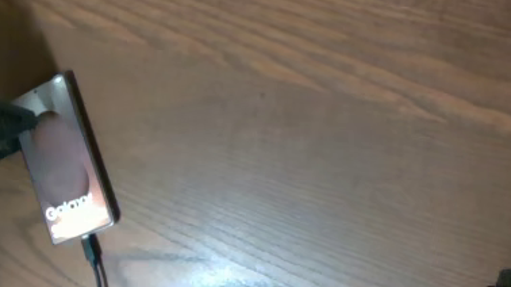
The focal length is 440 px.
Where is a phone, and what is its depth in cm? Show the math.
Pixel: (60, 145)
Edges: (39, 86), (88, 234)
Size in pixels = sqrt((88 - 39)^2 + (234 - 86)^2) = 156 px
Real size ≈ 15.9 cm
Depth = focal length * real size / size in pixels = 440 * 15.9 / 156 = 44.8 cm
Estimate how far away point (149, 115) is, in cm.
43.2
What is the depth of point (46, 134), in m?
0.45
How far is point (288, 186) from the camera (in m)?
0.40
